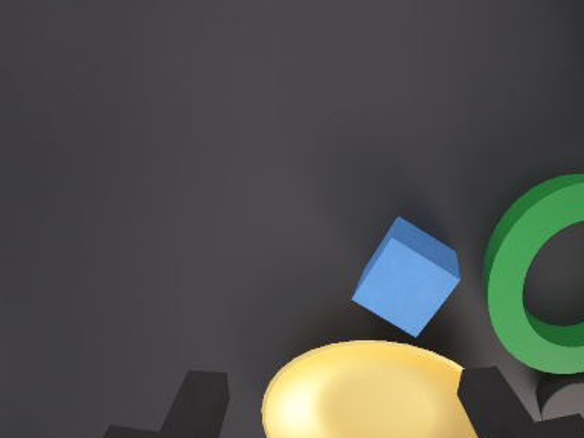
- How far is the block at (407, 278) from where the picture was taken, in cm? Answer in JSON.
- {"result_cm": 18.2}
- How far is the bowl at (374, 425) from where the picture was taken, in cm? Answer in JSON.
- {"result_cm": 25.6}
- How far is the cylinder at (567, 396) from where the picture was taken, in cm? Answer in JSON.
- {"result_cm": 18.3}
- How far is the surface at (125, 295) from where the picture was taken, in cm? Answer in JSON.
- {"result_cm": 30.5}
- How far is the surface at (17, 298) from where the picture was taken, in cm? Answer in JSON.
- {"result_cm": 37.8}
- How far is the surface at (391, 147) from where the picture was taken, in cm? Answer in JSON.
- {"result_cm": 20.7}
